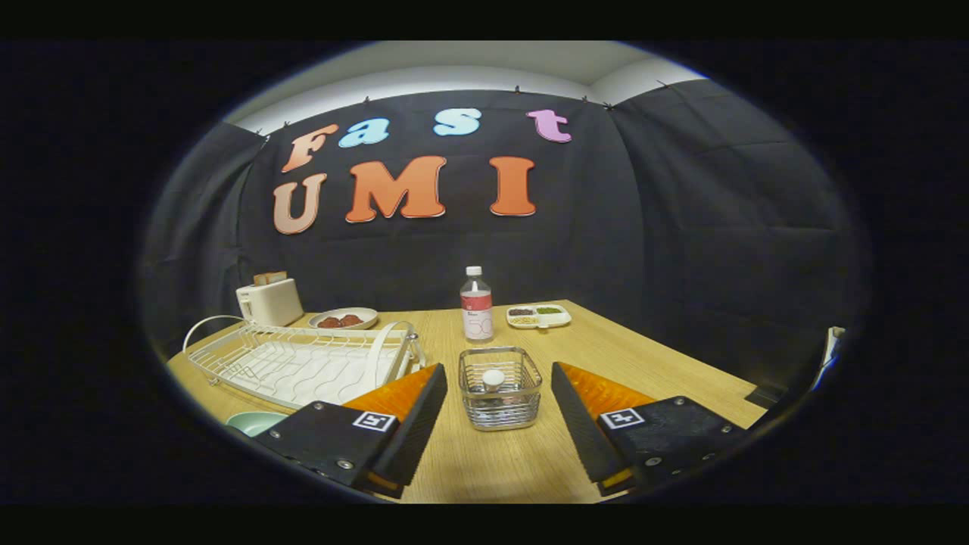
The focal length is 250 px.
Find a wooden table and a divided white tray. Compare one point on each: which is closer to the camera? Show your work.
Wooden table: at (530, 462), depth ≈ 17.3 cm
Divided white tray: at (538, 315), depth ≈ 61.2 cm
Comparison: 17.3 < 61.2
Closer: wooden table
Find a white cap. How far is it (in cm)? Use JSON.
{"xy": [475, 271], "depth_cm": 46.6}
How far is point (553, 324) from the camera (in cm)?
55.3
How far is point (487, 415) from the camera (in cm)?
21.9
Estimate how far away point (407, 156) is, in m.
0.711
